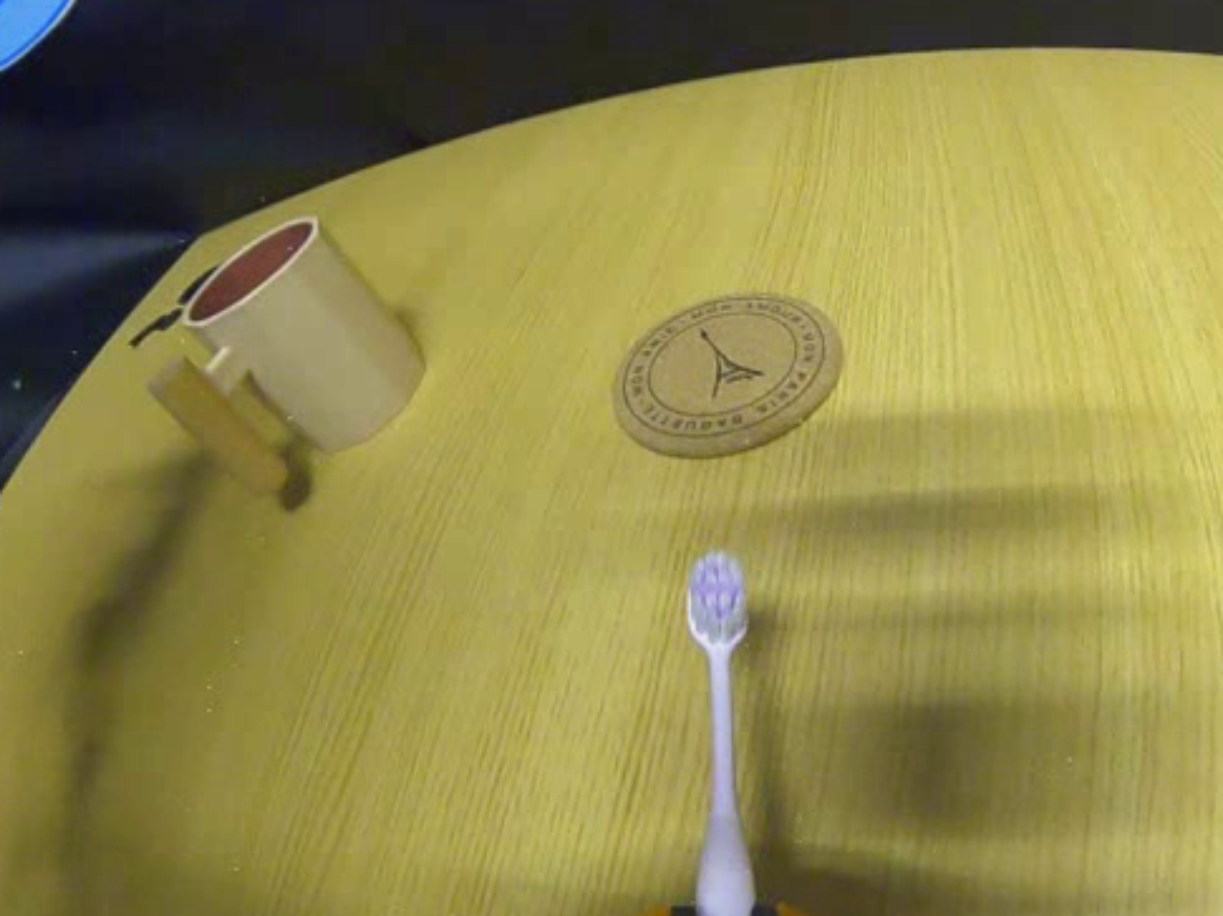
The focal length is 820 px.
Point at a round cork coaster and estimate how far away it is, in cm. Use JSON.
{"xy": [727, 377], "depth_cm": 30.4}
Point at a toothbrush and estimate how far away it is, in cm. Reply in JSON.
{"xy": [717, 584], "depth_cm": 19.6}
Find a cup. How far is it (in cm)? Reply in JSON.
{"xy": [291, 319], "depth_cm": 30.1}
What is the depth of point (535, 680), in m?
0.26
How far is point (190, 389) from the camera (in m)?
0.28
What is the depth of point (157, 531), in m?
0.39
